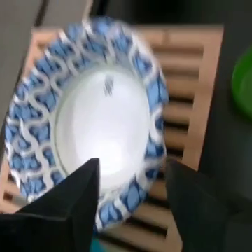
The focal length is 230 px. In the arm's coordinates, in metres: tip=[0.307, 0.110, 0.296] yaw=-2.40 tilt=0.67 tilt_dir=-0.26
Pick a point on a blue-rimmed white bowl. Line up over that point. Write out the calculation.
Blue-rimmed white bowl: at (92, 122)
Where the gripper would land: (189, 172)
Error right in the image: about -0.085 m
Error up in the image: about 0.054 m
Image right, in the arm's axes = (cos(yaw), sin(yaw)) = (cos(-2.40), sin(-2.40)) = (-0.737, -0.675)
Image up, in the arm's axes = (-sin(yaw), cos(yaw)) = (0.675, -0.737)
Move = error right * image right + error up * image up = -0.085 * (-0.737, -0.675) + 0.054 * (0.675, -0.737) = (0.099, 0.018) m
Goal = tip + move = (0.307, 0.110) + (0.099, 0.018) = (0.406, 0.128) m
Length of the move = sqrt(0.099^2 + 0.018^2) = 0.101 m
Already lined up (within 0.02 m)? 0.101 >= 0.02, so no
